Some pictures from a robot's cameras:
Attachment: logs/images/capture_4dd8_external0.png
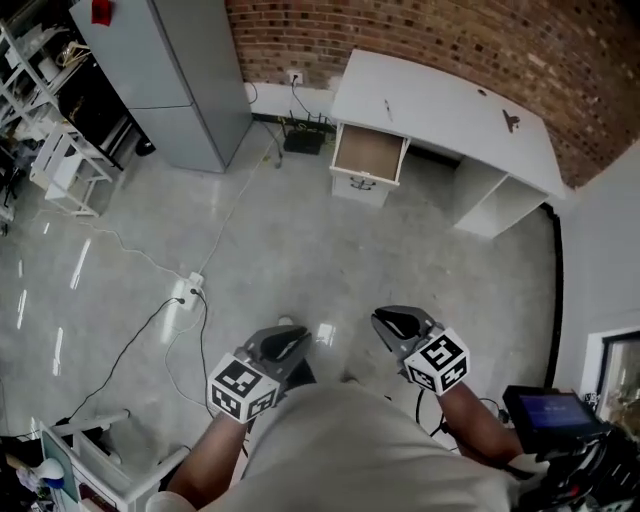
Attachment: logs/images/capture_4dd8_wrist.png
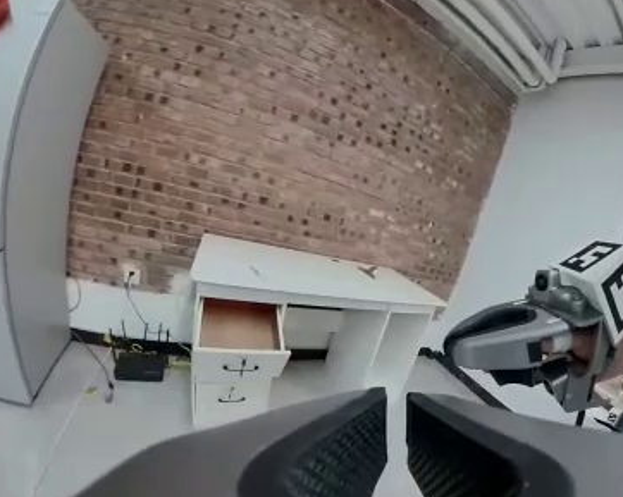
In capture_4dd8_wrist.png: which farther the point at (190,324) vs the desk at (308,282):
The point at (190,324)
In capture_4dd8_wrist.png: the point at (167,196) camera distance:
1.37 meters
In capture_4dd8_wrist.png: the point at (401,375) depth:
1.43 meters
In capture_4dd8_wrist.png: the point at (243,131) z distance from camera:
1.37 meters
